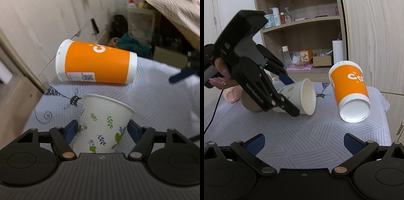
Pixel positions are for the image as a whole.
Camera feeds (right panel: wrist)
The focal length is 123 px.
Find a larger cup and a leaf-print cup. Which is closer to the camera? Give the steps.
Larger cup: at (350, 91), depth ≈ 20.2 cm
Leaf-print cup: at (304, 96), depth ≈ 23.0 cm
Depths: 20.2 < 23.0
Closer: larger cup
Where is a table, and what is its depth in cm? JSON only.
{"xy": [305, 137], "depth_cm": 20.9}
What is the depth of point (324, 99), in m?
0.297
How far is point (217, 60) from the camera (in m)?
0.148
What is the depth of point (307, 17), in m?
0.717
